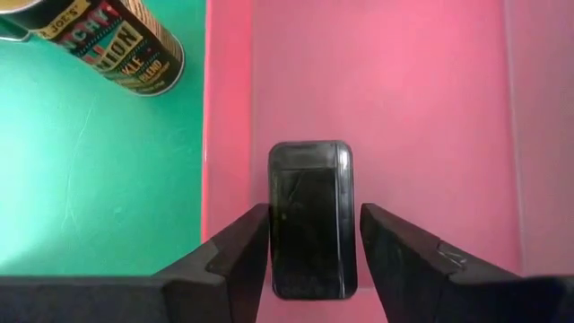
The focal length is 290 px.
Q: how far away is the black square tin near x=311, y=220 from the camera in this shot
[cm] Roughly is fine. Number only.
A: 10
